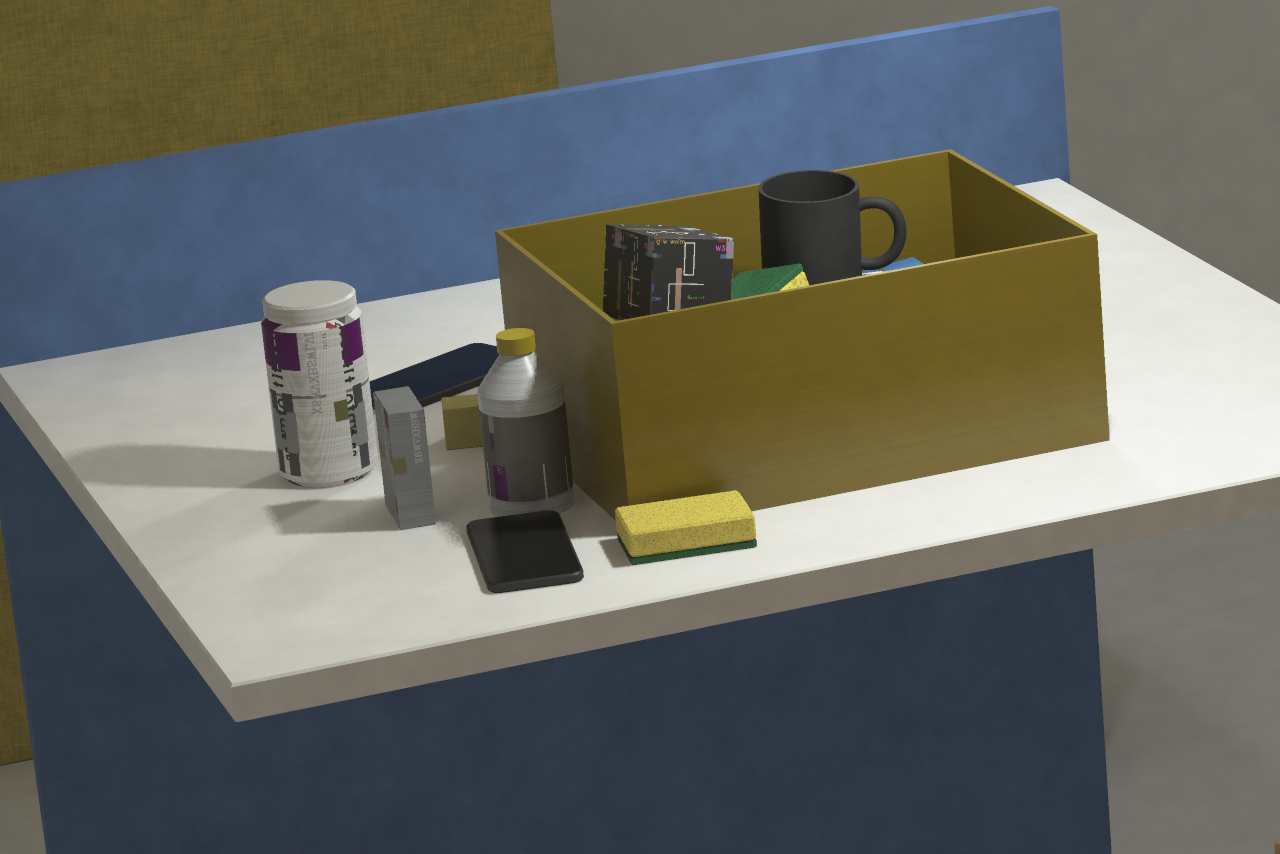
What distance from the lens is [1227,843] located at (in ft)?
17.14

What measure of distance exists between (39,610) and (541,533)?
31.19 inches

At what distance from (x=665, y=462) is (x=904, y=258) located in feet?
1.43

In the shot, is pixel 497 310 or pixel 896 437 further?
pixel 497 310

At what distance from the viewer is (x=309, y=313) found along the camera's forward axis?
3808mm

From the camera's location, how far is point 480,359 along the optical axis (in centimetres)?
411.6

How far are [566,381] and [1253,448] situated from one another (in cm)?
53.9

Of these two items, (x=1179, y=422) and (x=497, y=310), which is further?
(x=497, y=310)

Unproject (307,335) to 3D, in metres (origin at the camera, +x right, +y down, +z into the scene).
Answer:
(-0.263, -0.072, 3.810)

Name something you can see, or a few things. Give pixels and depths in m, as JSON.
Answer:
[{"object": "bottle", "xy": [524, 430], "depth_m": 3.715}, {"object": "mug", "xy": [821, 225], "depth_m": 3.812}]

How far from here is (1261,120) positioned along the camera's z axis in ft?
22.09

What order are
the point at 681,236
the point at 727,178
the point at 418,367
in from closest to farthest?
the point at 681,236
the point at 418,367
the point at 727,178

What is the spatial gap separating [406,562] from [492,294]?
0.69 metres

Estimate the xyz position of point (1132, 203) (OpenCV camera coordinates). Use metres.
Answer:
(0.696, -0.316, 6.802)

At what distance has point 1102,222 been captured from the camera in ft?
14.34

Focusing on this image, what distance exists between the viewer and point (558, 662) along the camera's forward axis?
4496 mm

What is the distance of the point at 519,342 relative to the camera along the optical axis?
3.71 metres

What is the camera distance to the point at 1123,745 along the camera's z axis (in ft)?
18.07
